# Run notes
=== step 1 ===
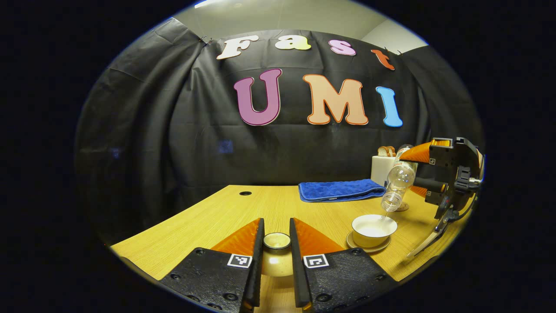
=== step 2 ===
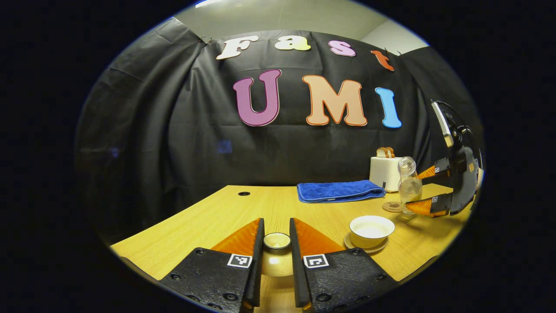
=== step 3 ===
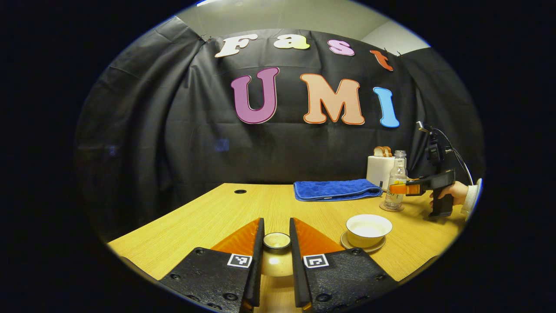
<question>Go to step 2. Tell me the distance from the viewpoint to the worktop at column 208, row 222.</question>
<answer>About 29.7 cm</answer>
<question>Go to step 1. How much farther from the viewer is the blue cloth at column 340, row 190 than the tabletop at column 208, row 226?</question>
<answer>About 21.7 cm</answer>
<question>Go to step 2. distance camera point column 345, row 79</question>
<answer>About 61.5 cm</answer>
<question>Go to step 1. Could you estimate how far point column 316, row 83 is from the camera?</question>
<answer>About 60.8 cm</answer>
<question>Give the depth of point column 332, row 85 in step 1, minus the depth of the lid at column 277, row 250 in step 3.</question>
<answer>52.6 cm</answer>
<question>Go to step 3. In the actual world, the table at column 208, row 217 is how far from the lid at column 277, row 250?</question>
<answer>About 29.6 cm</answer>
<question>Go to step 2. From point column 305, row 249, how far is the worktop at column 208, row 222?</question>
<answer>About 31.8 cm</answer>
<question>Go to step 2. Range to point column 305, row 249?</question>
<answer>About 7.7 cm</answer>
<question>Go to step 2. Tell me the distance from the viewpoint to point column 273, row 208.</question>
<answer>About 42.8 cm</answer>
